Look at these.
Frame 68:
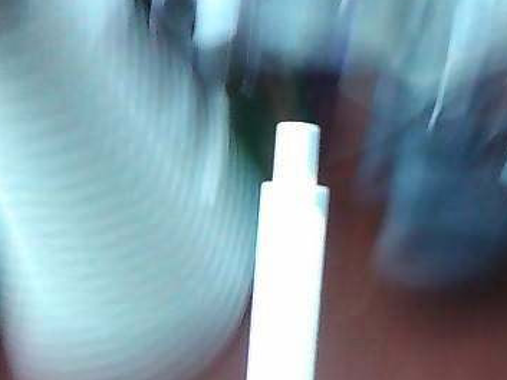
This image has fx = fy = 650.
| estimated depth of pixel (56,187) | 36.3 centimetres. |
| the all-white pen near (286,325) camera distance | 9.7 centimetres. |
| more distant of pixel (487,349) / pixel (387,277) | Pixel (387,277). |
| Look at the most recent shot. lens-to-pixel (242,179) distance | 48.8 centimetres. |
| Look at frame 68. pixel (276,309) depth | 9.8 centimetres. |
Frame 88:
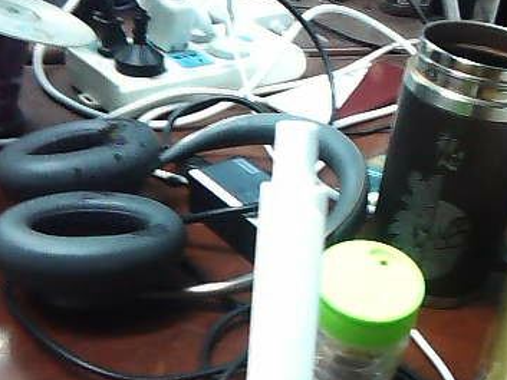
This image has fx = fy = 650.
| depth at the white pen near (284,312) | 9.7 centimetres. |
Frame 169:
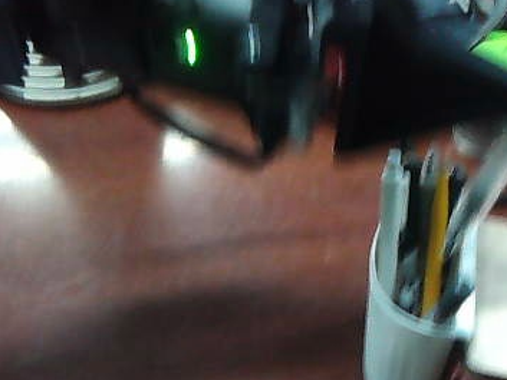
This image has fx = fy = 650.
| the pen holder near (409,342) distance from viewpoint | 30.5 centimetres. |
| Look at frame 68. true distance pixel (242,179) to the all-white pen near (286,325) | 39.2 centimetres. |
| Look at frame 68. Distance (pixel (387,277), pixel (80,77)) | 24.3 centimetres. |
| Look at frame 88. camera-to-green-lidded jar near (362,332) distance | 27.1 centimetres. |
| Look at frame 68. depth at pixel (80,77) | 36.6 centimetres. |
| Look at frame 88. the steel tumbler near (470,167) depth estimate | 33.8 centimetres. |
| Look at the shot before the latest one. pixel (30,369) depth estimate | 33.5 centimetres. |
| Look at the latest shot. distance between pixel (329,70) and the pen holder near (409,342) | 14.2 centimetres. |
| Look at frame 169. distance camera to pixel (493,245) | 33.1 centimetres. |
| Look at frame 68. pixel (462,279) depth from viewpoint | 38.5 centimetres. |
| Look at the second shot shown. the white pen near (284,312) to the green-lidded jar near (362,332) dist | 18.4 centimetres. |
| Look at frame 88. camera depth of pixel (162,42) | 58.6 centimetres. |
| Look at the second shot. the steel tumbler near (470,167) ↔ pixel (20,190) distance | 25.4 centimetres. |
